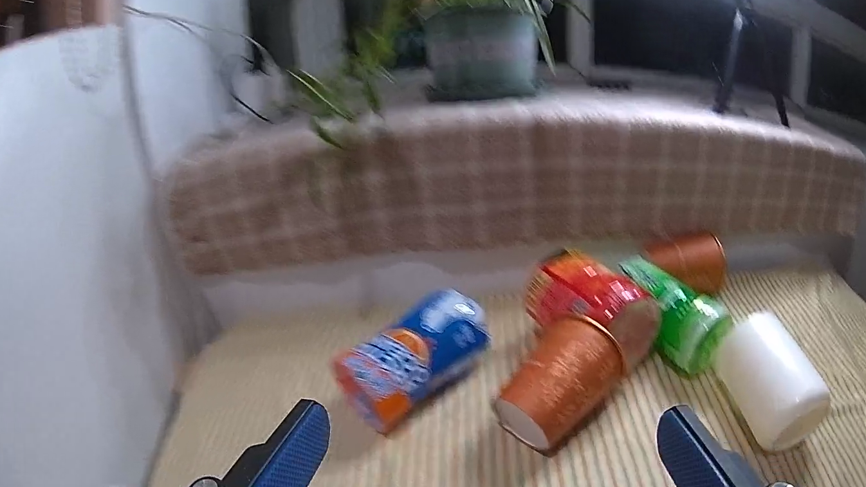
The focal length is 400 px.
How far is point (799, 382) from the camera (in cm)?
21.8
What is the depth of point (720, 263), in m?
0.382
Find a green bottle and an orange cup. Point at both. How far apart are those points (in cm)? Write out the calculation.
Green bottle: pixel (696, 321), depth ~ 29.8 cm
Orange cup: pixel (574, 368), depth ~ 26.6 cm
Gap in the image plane ~ 11.7 cm
Depth gap = 29.8 - 26.6 = 3.2 cm
Total distance = sqrt(gap in the image plane**2 + depth gap**2) = sqrt(11.7**2 + 3.2**2) = 12.1 cm
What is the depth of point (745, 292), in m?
0.421
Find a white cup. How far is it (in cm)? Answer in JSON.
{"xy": [774, 385], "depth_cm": 22.9}
